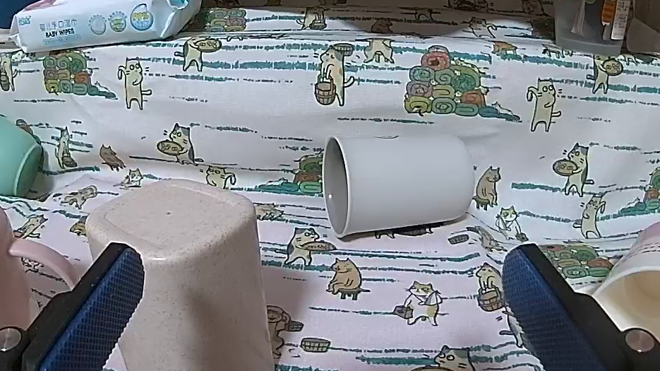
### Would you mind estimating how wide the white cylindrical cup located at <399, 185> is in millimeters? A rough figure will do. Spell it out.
seventy-four millimetres

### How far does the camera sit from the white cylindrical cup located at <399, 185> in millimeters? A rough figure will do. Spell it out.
three hundred twenty-four millimetres

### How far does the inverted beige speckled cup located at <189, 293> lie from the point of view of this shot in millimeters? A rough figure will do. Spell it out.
one hundred forty-nine millimetres

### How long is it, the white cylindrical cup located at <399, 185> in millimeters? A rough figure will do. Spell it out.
one hundred thirty-five millimetres

